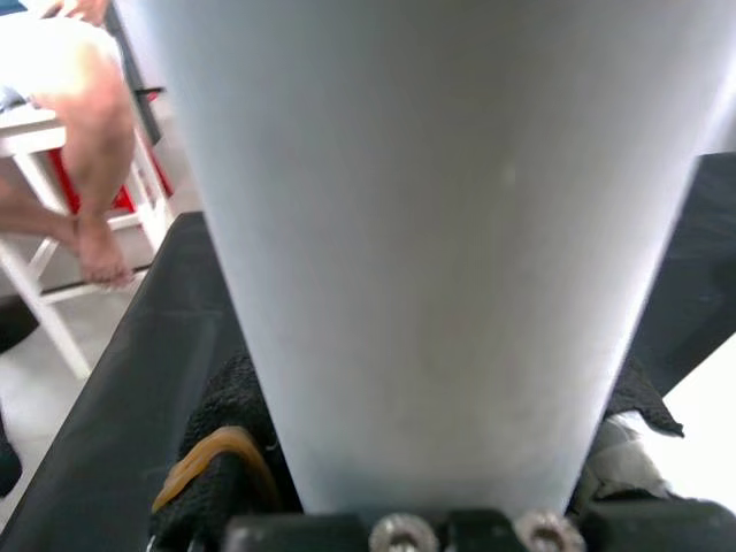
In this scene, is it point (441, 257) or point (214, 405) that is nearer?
point (441, 257)

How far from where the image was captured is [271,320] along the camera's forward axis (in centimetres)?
5.5

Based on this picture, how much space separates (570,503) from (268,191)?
0.061 meters

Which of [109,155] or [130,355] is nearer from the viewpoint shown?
[130,355]

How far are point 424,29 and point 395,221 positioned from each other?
16mm

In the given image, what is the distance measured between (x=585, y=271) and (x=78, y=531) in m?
0.215

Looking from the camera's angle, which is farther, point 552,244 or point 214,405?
point 214,405

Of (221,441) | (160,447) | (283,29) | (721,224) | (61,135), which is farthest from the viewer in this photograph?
(61,135)

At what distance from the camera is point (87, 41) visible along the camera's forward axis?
81.4 centimetres

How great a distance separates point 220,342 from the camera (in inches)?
10.57

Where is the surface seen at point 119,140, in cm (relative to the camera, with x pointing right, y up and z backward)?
(-46.5, 24.3, -84.9)

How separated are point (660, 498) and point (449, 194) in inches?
2.08

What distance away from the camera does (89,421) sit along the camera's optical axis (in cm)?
22.6

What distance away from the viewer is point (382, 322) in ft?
0.161

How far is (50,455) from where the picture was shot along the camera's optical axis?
213 mm

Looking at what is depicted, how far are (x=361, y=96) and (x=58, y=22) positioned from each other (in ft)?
3.444

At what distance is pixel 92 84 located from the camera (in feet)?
2.637

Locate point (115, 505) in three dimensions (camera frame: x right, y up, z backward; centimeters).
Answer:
(-10.4, -9.5, -18.8)

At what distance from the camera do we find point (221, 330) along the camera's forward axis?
0.277 meters

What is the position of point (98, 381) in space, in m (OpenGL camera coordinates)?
(-0.150, -0.060, -0.253)

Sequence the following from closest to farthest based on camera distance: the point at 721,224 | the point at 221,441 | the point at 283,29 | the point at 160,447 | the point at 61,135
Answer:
the point at 283,29, the point at 221,441, the point at 160,447, the point at 721,224, the point at 61,135

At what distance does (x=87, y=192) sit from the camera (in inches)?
35.62
